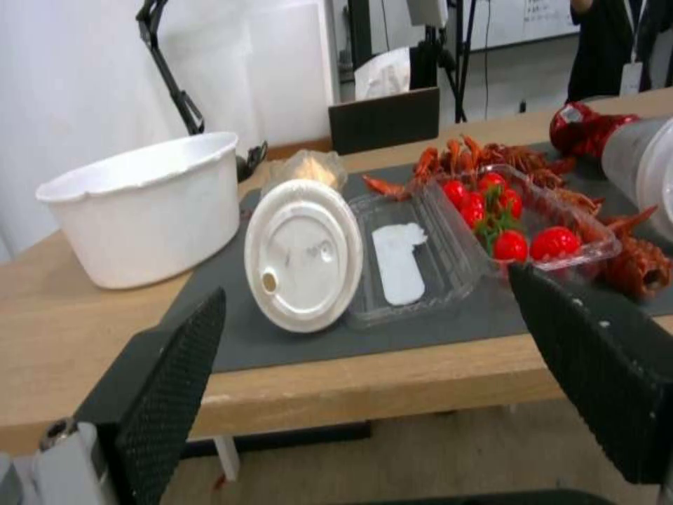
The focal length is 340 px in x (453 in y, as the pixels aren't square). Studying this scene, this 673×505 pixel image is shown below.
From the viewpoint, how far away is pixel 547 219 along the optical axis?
0.327 metres

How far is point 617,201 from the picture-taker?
383 millimetres

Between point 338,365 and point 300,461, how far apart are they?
0.917 metres

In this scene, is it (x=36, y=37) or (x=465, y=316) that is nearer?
(x=465, y=316)

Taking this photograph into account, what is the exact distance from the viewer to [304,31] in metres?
0.736

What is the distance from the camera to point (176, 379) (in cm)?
8.9

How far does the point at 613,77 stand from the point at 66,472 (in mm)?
2331

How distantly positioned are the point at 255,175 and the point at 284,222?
1.629ft

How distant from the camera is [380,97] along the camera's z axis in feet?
2.302

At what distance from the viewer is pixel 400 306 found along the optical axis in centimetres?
26.9

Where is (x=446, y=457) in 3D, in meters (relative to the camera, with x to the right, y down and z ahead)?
(0.329, 0.442, 1.006)

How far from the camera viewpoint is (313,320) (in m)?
0.266

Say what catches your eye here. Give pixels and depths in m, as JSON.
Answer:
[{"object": "blue white-lidded cup", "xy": [303, 254], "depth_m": 0.253}]

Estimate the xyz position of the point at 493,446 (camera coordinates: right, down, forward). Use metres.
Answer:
(0.472, 0.421, 1.015)

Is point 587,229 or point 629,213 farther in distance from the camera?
point 629,213

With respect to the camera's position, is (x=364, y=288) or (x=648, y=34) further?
(x=648, y=34)

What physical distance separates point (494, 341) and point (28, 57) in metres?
1.083

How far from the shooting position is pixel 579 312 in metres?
0.085
